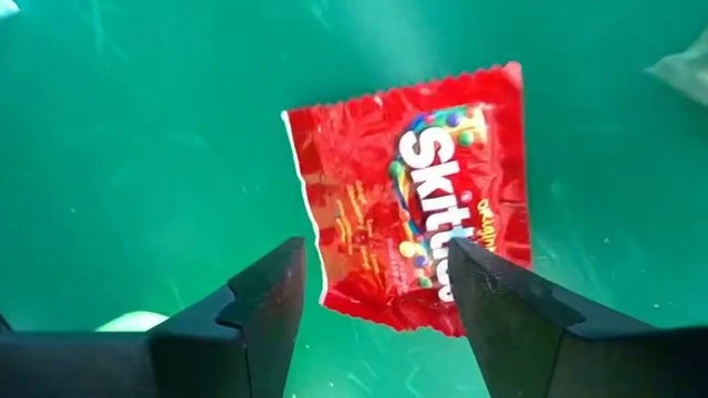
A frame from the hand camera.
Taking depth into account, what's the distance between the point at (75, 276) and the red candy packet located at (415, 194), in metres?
0.203 m

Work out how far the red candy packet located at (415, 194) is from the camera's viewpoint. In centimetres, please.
10.7 cm

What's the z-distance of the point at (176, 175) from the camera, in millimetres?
148 mm

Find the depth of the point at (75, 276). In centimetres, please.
20.0 cm

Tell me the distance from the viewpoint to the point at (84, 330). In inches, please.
8.6 in

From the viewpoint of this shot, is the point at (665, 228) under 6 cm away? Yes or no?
no

